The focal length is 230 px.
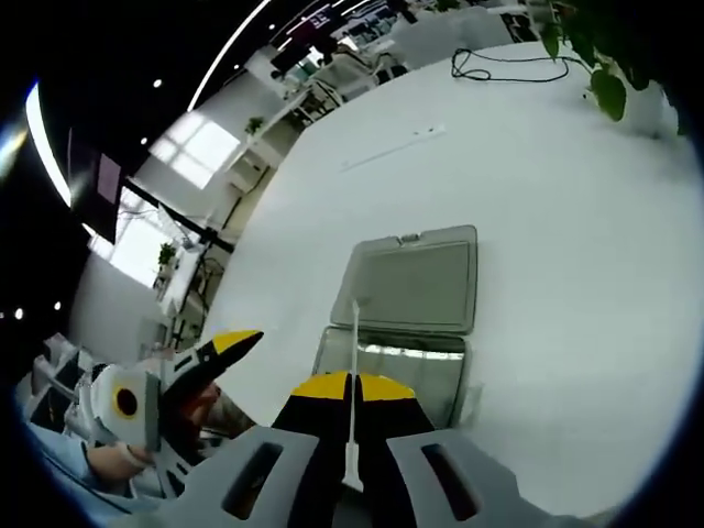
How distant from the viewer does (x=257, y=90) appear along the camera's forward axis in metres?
4.19

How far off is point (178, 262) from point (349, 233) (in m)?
2.93

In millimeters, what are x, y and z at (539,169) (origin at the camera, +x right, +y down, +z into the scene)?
(247, -132, 214)

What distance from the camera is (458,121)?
35.3 centimetres

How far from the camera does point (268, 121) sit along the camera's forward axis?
10.653 feet

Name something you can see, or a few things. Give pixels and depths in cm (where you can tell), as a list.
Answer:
- box [408,283]: 24.9 cm
- divider [355,362]

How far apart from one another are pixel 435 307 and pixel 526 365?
0.11 metres

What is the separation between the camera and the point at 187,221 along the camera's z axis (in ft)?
2.57

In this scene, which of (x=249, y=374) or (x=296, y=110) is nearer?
(x=249, y=374)

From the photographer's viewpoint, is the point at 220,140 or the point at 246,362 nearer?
the point at 246,362

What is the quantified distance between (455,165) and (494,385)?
30.6 cm

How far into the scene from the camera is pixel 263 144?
3097mm

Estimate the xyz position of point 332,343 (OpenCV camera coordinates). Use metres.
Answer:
(-0.023, 0.085, 0.258)

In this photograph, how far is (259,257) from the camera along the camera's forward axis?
588 millimetres

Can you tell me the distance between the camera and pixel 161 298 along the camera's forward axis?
232.6cm

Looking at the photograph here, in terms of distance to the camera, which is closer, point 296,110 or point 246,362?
point 246,362

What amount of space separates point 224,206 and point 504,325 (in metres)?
5.07

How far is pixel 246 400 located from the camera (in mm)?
357
